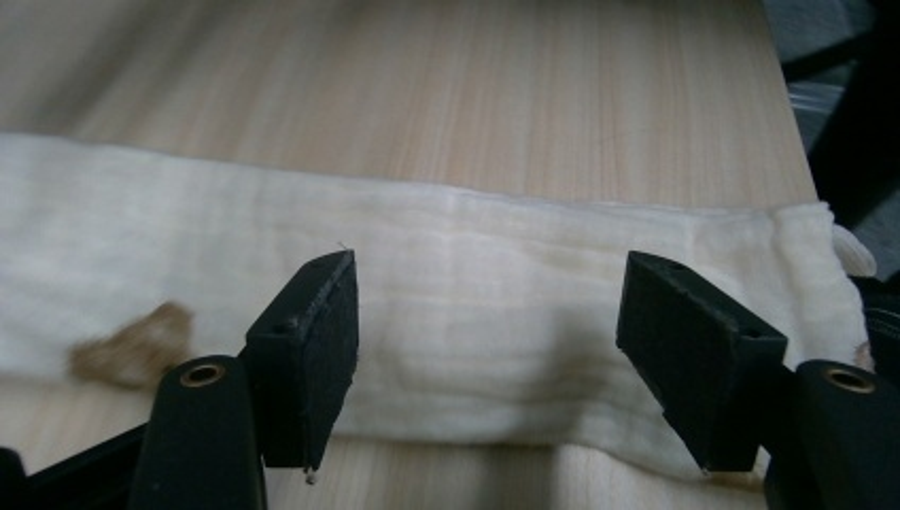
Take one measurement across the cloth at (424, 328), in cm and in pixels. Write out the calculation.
True size ≈ 8.1 cm
Opposite edges: (415, 438), (437, 184)
Apparent size = √((437 - 415)² + (438 - 184)²) = 255 px
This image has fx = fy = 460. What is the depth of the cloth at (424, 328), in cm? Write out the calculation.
Depth = focal length · true size / apparent size = 460 · 8.1 / 255 = 14.6 cm
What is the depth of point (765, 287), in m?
0.147
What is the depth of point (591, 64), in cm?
19.1
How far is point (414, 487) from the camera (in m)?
0.116
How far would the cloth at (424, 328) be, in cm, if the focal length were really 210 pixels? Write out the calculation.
Depth = focal length · true size / apparent size = 210 · 8.1 / 255 = 6.7 cm
